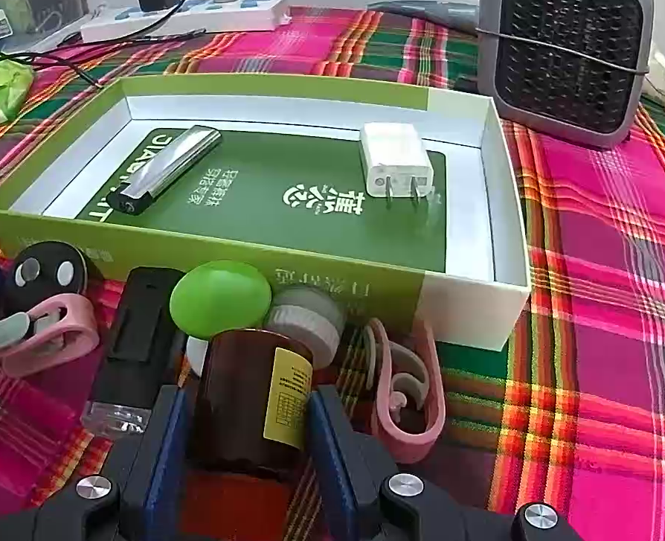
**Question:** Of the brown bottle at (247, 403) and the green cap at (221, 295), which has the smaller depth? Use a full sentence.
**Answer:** Of the brown bottle at (247, 403) and the green cap at (221, 295), the one in front from the camera's view is the brown bottle.

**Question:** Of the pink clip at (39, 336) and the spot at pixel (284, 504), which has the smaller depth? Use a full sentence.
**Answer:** Of the pink clip at (39, 336) and the spot at pixel (284, 504), the one in front from the camera's view is the spot at pixel (284, 504).

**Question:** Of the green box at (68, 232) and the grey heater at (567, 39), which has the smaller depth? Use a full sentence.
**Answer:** Of the green box at (68, 232) and the grey heater at (567, 39), the one in front from the camera's view is the green box.

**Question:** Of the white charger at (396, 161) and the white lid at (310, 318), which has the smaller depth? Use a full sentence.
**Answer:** Of the white charger at (396, 161) and the white lid at (310, 318), the one in front from the camera's view is the white lid.

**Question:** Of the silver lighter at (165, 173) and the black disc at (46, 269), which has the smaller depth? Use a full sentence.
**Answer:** Of the silver lighter at (165, 173) and the black disc at (46, 269), the one in front from the camera's view is the black disc.

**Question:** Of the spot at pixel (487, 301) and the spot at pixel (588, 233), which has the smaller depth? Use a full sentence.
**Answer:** Of the spot at pixel (487, 301) and the spot at pixel (588, 233), the one in front from the camera's view is the spot at pixel (487, 301).

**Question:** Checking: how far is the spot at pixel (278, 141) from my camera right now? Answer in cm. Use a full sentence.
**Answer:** The range from the camera to the spot at pixel (278, 141) is 25.9 centimetres.

